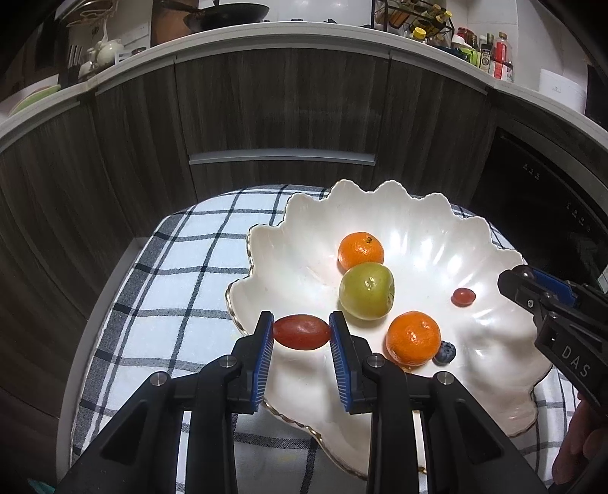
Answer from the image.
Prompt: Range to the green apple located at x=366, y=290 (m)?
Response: 0.169 meters

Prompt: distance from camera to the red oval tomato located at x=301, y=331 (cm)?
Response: 11.2 centimeters

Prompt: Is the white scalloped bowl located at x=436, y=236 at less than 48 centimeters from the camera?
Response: Yes

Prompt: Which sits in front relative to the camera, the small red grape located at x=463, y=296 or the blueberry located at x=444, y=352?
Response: The blueberry

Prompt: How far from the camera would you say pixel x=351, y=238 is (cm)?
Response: 21.8 centimeters

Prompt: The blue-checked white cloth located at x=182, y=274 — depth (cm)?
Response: 22.7 centimeters

